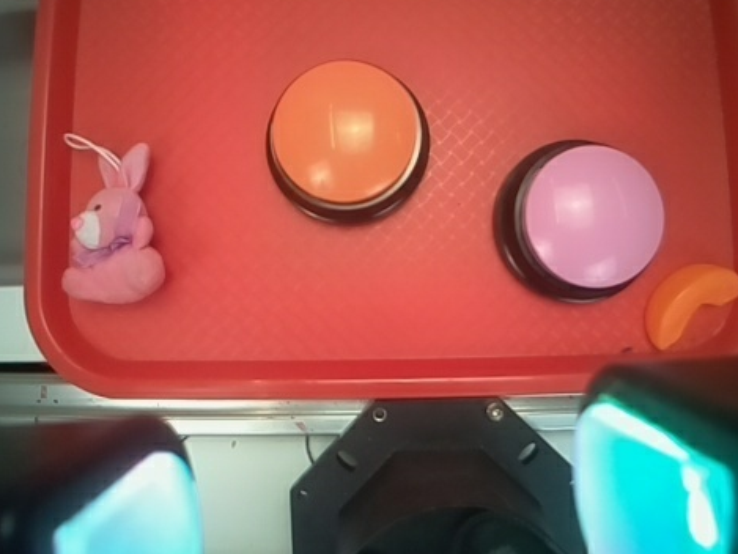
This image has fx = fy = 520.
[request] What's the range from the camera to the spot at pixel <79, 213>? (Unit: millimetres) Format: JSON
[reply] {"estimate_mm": 288}
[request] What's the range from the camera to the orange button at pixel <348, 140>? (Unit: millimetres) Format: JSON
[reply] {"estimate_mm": 253}
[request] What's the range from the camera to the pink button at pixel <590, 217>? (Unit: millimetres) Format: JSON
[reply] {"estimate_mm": 245}
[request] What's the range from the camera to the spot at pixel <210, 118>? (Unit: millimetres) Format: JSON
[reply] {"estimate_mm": 288}
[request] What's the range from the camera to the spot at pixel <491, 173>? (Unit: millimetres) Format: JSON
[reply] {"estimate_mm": 283}
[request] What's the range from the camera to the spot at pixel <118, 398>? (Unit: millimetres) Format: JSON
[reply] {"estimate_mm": 276}
